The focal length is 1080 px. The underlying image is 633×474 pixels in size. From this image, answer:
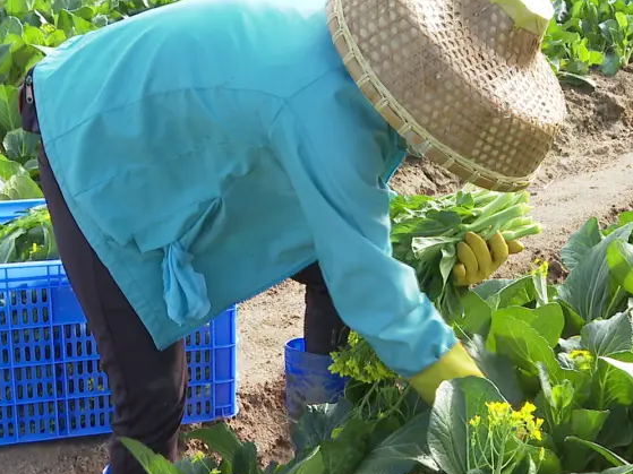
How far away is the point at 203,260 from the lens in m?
2.35

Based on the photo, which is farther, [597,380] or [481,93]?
[597,380]

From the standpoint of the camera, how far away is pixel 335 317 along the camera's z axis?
2.79 metres

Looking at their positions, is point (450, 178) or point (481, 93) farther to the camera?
point (450, 178)

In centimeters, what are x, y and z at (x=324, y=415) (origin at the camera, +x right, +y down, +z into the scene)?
(2, 41, 247)

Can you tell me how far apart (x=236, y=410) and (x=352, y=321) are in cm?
127

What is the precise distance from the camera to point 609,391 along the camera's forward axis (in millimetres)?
2332

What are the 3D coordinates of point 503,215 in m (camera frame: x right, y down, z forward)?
(0.51, -0.06, 2.91)

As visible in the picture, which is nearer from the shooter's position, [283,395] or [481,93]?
[481,93]

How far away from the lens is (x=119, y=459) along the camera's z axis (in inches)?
97.2

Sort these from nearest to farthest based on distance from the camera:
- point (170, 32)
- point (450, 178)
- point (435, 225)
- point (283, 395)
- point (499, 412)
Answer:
point (499, 412)
point (170, 32)
point (435, 225)
point (283, 395)
point (450, 178)

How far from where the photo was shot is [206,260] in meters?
2.35

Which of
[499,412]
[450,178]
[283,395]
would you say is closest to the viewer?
[499,412]

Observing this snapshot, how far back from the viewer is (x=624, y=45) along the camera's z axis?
5.78 meters

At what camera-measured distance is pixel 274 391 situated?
3.36 metres

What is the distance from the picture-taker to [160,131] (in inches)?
84.6

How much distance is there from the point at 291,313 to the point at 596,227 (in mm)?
1200

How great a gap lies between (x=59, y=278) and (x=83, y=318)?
0.13 meters

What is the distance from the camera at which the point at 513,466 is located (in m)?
1.94

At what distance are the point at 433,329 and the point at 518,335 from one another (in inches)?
17.4

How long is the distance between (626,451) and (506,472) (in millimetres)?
544

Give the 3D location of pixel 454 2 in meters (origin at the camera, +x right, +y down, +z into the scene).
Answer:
(0.25, -0.42, 1.92)

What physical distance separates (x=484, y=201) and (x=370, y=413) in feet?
2.76
